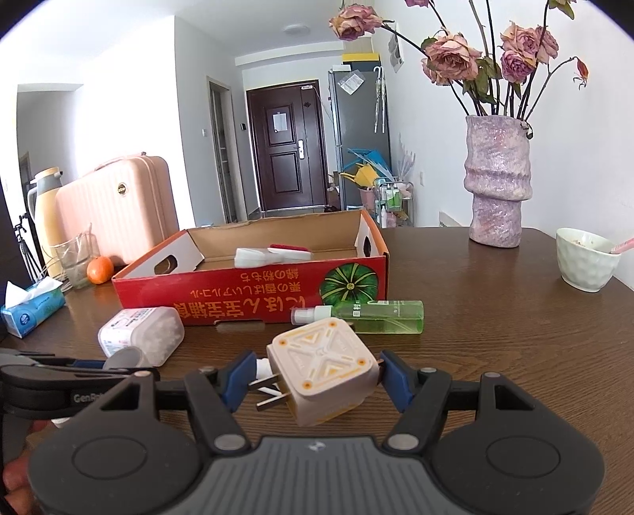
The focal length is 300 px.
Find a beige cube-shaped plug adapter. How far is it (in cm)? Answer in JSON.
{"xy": [323, 372], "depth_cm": 11.5}
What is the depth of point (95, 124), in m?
2.209
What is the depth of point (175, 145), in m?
2.364
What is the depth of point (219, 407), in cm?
7.0
